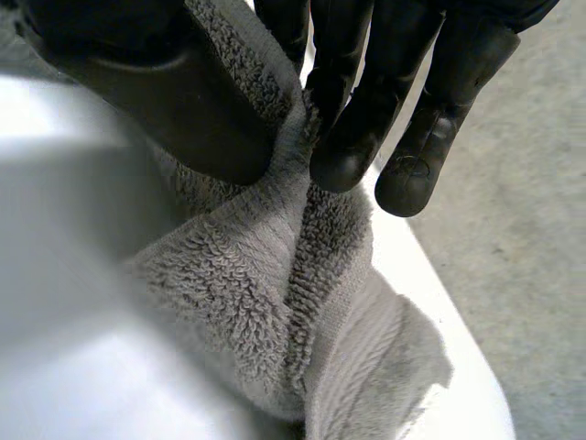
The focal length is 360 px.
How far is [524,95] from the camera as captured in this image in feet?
1.791

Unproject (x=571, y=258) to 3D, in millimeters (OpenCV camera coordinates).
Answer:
(438, 64, 554)

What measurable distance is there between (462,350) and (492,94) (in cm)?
39.6

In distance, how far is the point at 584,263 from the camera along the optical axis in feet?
1.800

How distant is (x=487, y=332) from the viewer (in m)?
0.625

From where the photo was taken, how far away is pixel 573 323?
0.568 meters

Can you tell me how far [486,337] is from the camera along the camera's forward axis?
626mm

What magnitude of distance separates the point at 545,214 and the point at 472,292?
0.171 metres

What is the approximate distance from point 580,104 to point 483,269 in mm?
285

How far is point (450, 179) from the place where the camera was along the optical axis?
609 millimetres

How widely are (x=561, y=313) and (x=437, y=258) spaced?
0.669 feet

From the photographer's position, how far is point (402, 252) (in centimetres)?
53.3

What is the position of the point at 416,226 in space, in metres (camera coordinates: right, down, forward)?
(0.226, 0.018, 0.646)

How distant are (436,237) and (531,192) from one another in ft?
0.526

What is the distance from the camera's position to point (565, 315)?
1.874ft

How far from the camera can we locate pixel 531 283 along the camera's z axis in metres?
0.584

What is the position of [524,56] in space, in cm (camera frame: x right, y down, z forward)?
(35.3, -24.2, 53.8)

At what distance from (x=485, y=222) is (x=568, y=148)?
15.6 cm
